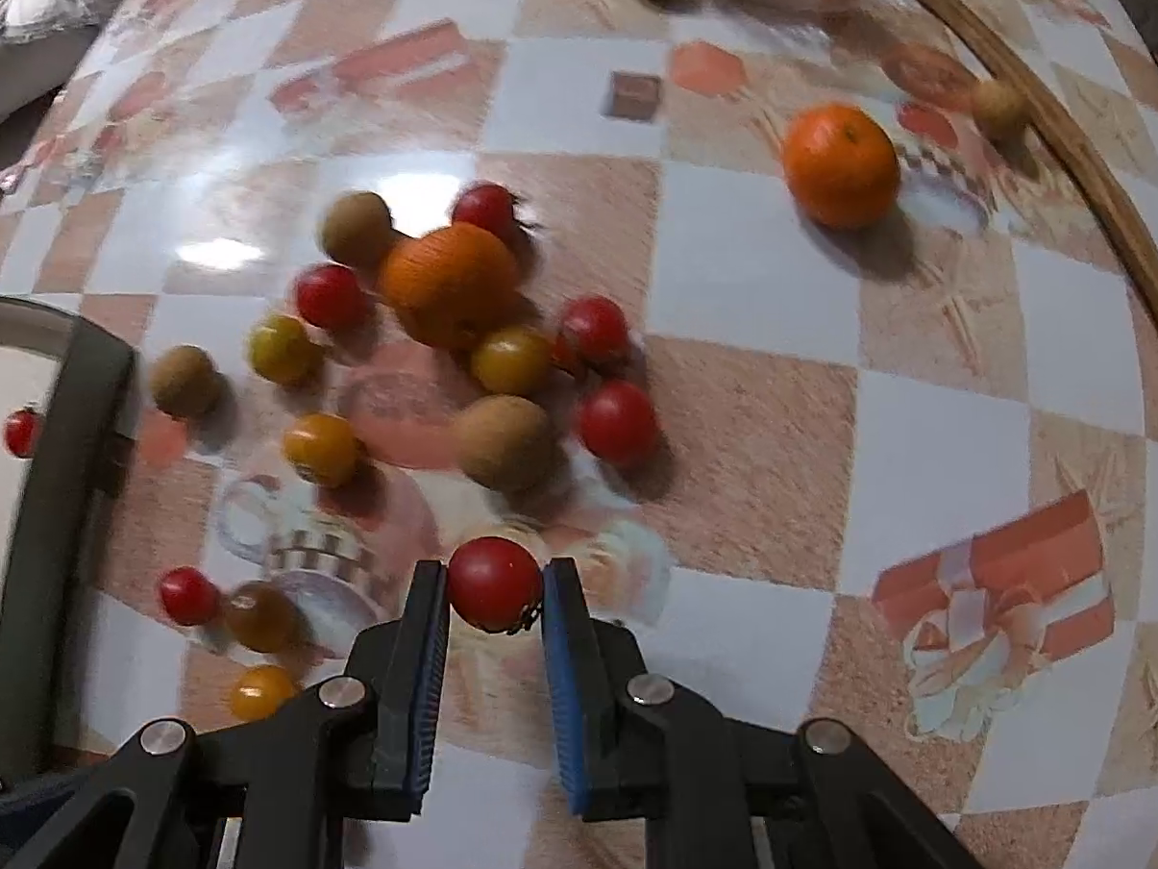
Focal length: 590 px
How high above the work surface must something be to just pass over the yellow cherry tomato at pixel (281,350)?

0.8 inches.

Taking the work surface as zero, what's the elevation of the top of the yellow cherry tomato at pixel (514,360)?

0.8 inches.

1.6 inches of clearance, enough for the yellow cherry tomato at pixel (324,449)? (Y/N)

Y.

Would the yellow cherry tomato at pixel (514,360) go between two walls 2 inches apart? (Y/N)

Y.

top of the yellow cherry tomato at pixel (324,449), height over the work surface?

0.7 inches.

